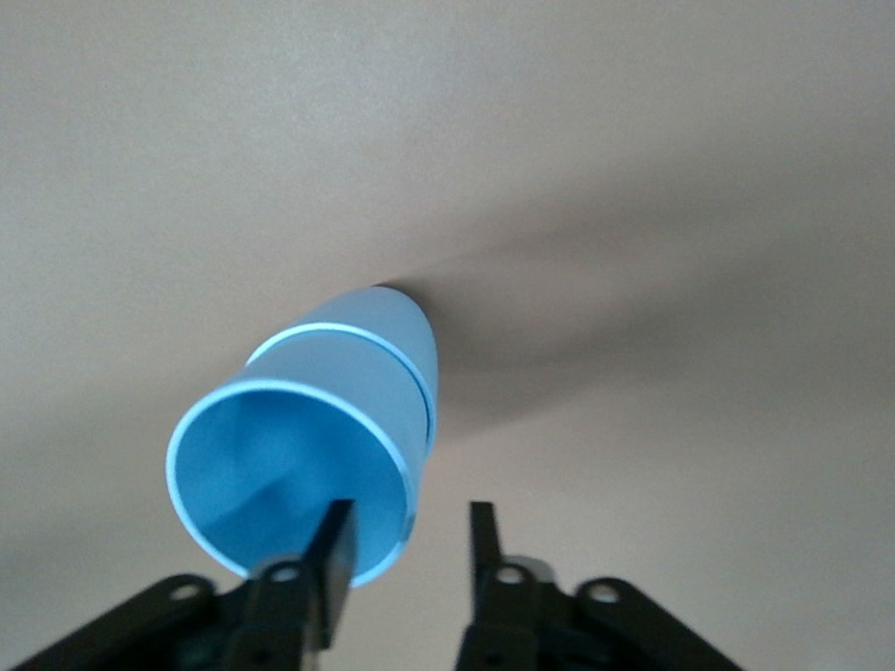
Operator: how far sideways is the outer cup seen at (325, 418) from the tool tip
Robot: Left 0.041 metres
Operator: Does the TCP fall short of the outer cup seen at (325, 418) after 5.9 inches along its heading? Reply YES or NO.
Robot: NO
